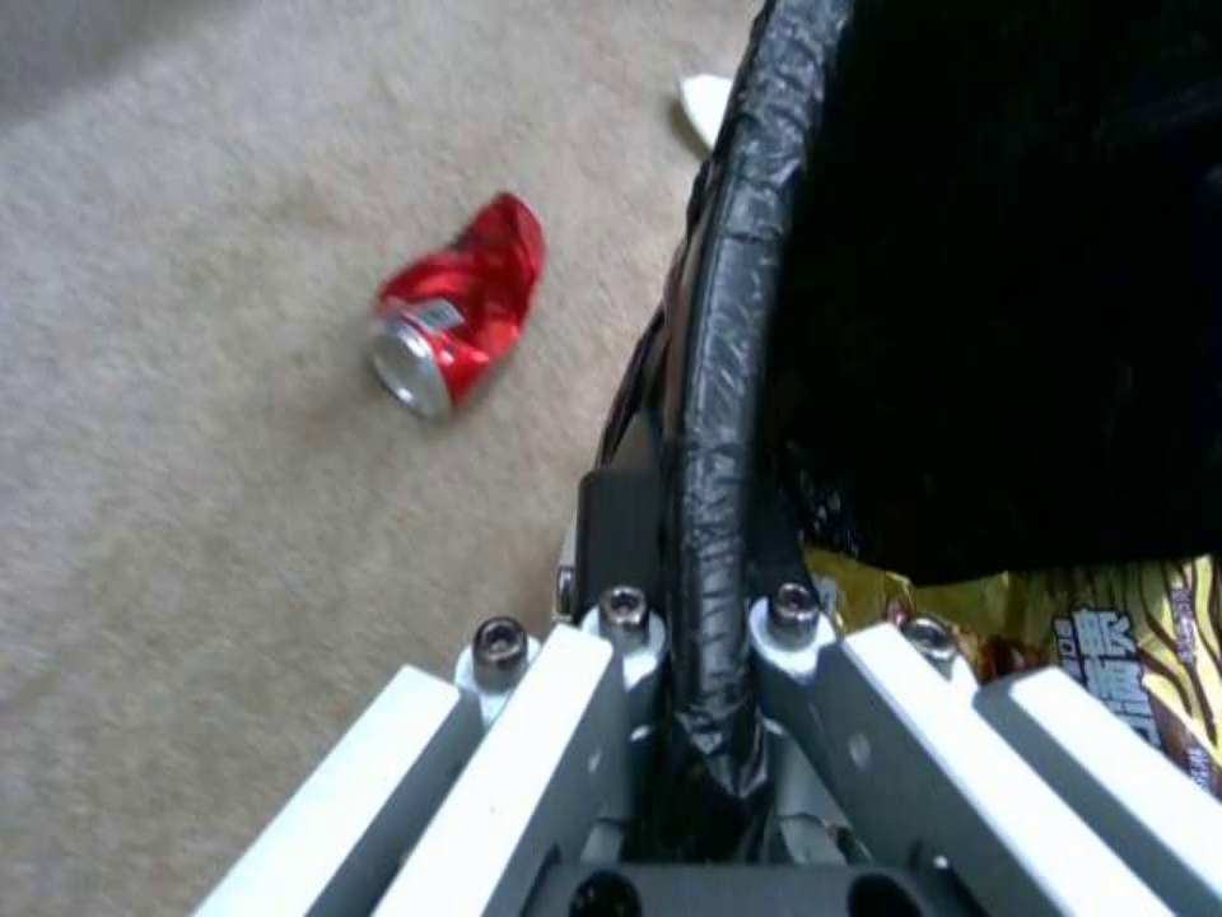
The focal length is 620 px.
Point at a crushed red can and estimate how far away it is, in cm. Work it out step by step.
Pixel: (452, 313)
Edge pixels: (383, 382), (540, 225)
Size in pixels = sqrt((540 - 383)^2 + (382 - 225)^2) = 222 px
True size ≈ 12.7 cm
Distance from the camera = focal length * true size / size in pixels = 620 * 12.7 / 222 = 35.5 cm
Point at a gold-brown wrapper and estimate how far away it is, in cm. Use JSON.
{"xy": [1063, 619], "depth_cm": 22.3}
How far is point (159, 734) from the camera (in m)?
0.251
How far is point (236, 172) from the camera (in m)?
0.384
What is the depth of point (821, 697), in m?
0.084
